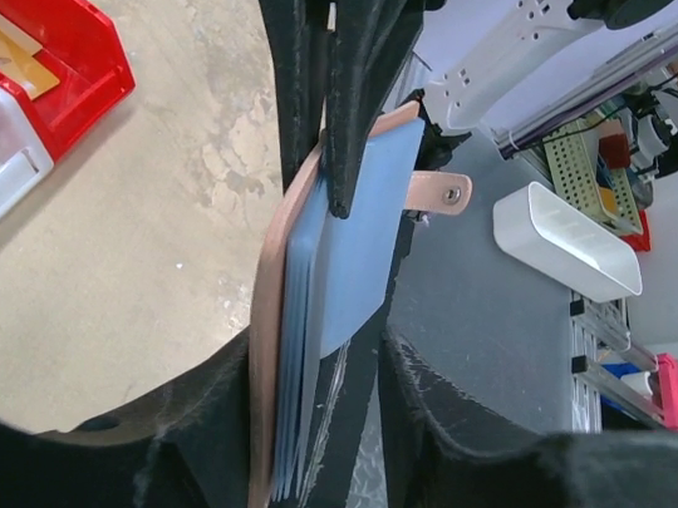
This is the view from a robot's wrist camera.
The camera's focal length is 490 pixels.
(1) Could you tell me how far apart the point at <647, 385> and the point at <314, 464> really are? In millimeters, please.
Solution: Around 766 mm.
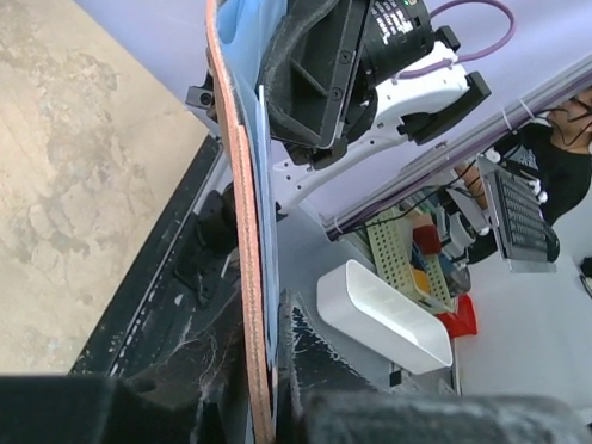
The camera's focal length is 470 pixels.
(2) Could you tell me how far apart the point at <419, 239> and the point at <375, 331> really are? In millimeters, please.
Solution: Around 407 mm.
